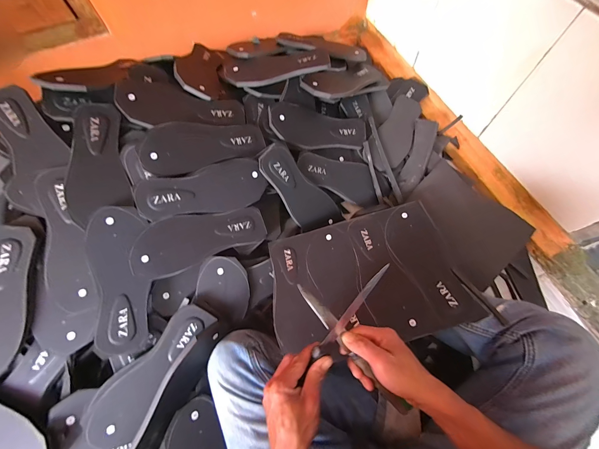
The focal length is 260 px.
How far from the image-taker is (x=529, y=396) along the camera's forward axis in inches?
14.78

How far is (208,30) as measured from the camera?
77.6 cm

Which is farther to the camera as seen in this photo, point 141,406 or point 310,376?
point 141,406

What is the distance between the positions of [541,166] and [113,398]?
0.94 meters

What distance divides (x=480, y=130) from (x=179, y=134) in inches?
28.15

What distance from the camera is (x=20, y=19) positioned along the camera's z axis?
1.961ft

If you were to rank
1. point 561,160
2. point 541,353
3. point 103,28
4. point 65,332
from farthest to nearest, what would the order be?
1. point 103,28
2. point 561,160
3. point 65,332
4. point 541,353

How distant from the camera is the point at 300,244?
559 mm

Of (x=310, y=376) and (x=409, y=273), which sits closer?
(x=310, y=376)

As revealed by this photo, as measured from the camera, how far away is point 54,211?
453mm

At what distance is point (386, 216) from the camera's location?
0.57 m

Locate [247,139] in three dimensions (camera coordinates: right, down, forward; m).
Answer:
(-0.114, -0.186, 0.576)

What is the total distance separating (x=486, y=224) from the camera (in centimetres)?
61.3

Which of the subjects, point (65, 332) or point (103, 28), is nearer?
point (65, 332)

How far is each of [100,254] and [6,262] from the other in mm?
143

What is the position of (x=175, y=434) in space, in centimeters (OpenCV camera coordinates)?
(-20.8, 35.3, 44.1)

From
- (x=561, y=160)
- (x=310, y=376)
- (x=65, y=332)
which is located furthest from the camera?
(x=561, y=160)

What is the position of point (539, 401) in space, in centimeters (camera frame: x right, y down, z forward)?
(33.7, 24.9, 36.9)

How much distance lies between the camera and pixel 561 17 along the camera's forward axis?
0.44 metres

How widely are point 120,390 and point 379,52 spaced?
111.7 cm

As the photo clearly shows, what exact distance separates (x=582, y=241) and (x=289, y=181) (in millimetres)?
633

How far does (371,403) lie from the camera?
0.47 metres

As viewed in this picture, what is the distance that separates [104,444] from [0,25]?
903 millimetres
